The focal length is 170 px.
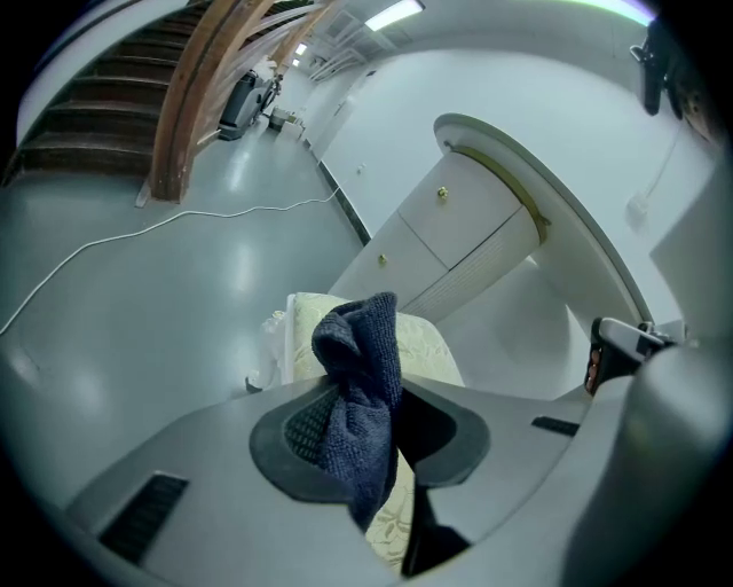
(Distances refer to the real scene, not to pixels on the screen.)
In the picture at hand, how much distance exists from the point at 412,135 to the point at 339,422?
168.2 cm

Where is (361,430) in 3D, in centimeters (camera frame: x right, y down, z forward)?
(-0.3, 7.0, 7.2)

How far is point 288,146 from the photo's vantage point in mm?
2044

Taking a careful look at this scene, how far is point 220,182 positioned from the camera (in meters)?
0.726

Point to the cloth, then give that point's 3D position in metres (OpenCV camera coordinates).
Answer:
(360,378), at (-0.003, 0.048, 0.088)

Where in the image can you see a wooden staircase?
(196, 92)

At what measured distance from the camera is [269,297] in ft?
1.865

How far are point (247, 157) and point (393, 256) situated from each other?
1.689m

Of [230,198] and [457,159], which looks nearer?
[457,159]

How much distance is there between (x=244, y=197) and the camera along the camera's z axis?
0.790 m

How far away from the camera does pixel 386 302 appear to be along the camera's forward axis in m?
0.089

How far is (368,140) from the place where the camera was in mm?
1460

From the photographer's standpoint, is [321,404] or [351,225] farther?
[351,225]

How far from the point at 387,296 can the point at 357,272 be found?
0.460 m

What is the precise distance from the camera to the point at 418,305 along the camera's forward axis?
1.534 feet

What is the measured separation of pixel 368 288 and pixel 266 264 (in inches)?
17.56

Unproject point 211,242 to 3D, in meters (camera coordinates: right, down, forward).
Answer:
(-0.603, -0.190, 0.523)

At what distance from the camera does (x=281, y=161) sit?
1489 mm

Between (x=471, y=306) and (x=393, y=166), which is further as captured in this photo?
(x=393, y=166)
